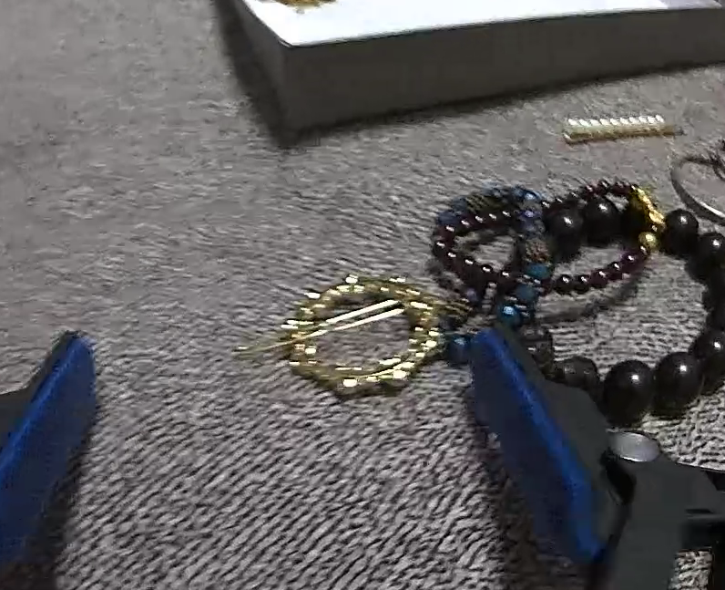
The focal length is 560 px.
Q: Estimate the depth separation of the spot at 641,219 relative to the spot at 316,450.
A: About 1.7 inches
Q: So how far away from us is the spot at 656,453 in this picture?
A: About 3.0 inches
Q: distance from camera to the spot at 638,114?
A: About 8.7 inches
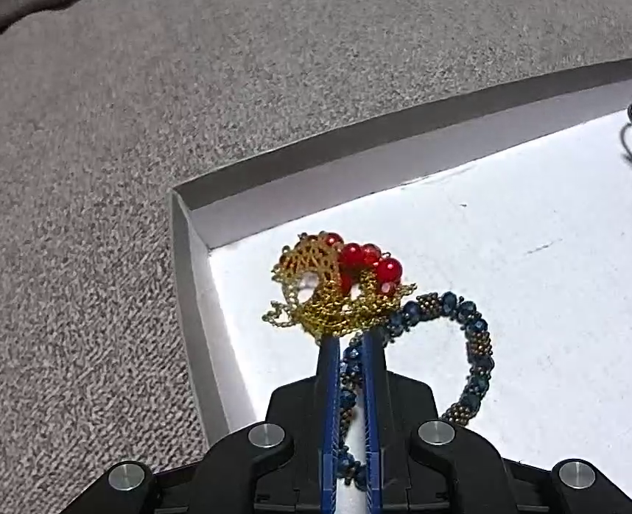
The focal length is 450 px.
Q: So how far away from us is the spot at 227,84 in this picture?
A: About 10.1 inches
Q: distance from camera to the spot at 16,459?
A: About 5.0 inches
